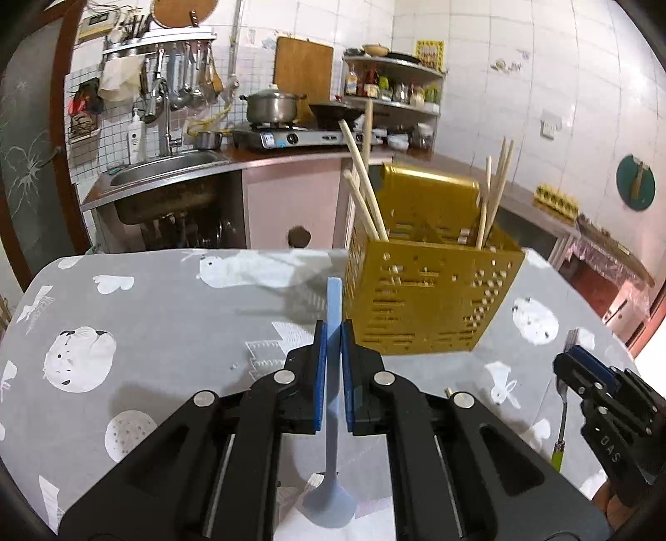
Prompt: Let me know the depth of point (120,260).
Response: 12 in

Prompt: Estimate the camera's range to point (307,45).
Response: 47 in

Prompt: From where the camera is, is point (183,140) the more distant one compared to point (458,398)? Answer yes or no.
Response: yes

